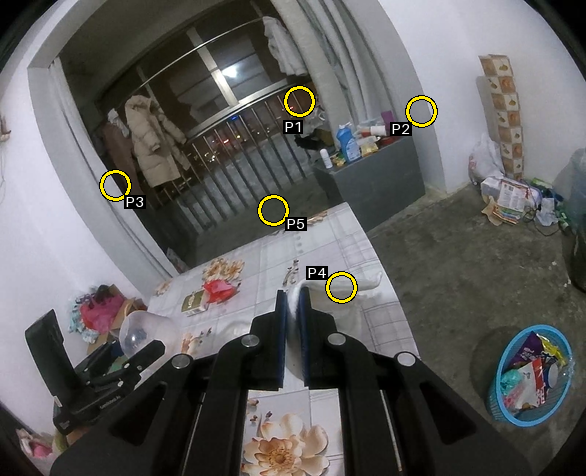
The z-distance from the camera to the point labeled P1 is 206 centimetres.
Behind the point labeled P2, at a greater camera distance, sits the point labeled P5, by 124 centimetres.
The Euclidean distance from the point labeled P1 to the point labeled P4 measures 244 centimetres.
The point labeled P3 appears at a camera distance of 114 centimetres.
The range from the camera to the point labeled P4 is 14 centimetres.
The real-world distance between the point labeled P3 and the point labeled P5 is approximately 145 centimetres.
